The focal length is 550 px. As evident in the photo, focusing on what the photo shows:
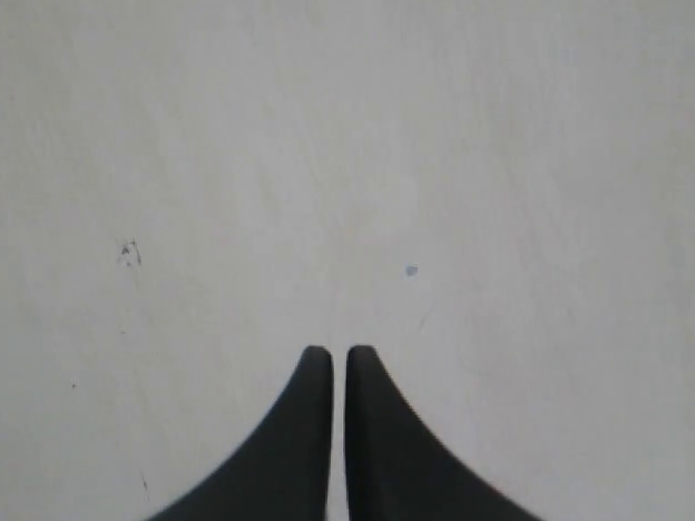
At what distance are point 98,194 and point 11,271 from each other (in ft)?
0.182

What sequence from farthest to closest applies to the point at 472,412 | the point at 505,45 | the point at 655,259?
1. the point at 472,412
2. the point at 655,259
3. the point at 505,45

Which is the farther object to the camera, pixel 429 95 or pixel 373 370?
pixel 429 95

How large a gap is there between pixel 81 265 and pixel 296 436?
0.667ft

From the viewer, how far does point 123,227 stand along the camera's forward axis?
24.4cm

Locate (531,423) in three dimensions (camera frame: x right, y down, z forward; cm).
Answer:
(8.6, 7.6, 26.3)

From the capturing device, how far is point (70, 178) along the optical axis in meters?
0.239

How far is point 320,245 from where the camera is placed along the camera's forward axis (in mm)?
244

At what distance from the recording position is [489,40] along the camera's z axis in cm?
22.0

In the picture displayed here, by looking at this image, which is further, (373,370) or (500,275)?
(500,275)

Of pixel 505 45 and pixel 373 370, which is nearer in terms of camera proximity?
pixel 373 370

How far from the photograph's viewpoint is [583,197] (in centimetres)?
23.6

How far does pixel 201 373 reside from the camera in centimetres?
26.1

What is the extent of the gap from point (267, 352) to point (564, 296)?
0.448 feet

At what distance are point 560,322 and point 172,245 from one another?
17.8 cm

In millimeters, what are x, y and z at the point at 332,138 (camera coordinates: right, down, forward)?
(-6, -52, 232)

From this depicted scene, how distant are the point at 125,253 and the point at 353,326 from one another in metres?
0.108

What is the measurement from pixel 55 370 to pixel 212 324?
0.258 feet

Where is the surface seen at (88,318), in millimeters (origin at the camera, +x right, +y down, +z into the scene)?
(-119, 27, 256)

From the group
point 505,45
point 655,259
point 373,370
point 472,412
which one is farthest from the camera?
point 472,412

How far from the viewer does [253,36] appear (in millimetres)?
222

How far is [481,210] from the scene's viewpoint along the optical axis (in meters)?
0.238

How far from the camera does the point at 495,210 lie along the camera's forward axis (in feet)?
0.781
